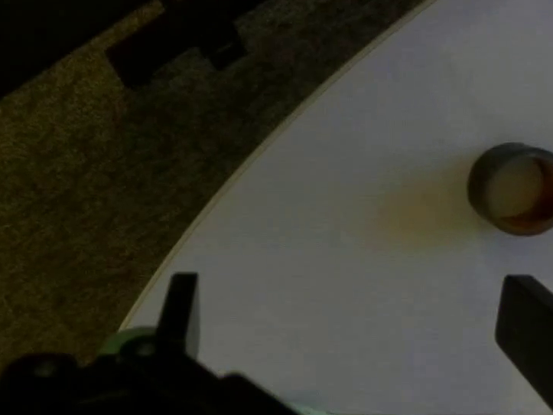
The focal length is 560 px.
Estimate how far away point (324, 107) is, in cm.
31.8
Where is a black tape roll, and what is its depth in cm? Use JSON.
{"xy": [533, 222], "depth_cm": 30.5}
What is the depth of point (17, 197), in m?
1.119
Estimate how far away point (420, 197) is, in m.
0.326
